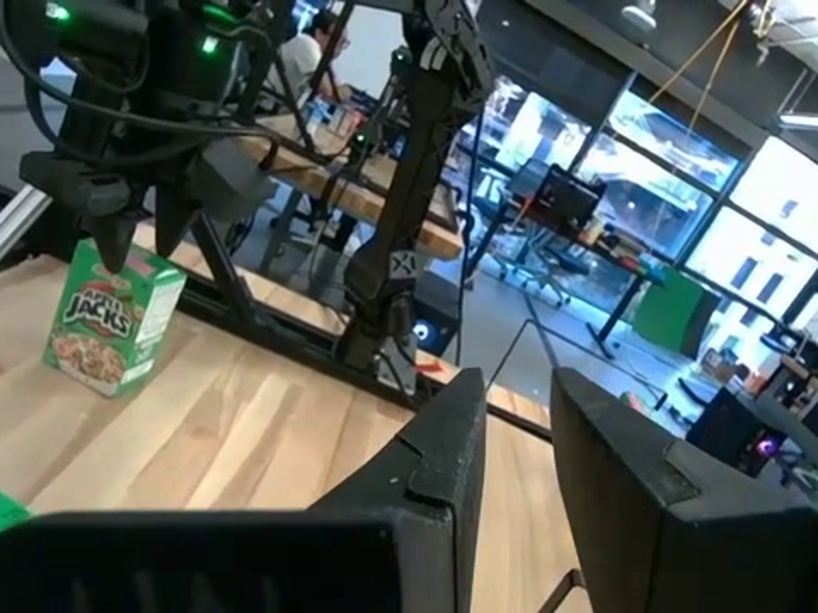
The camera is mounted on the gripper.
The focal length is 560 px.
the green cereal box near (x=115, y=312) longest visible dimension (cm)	13
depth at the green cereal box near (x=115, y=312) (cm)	46
